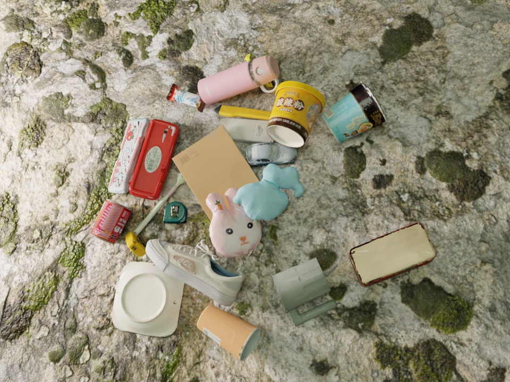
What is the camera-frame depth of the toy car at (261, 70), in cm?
120.9
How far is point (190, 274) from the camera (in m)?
1.042
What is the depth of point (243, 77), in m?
1.138
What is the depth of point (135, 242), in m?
1.123
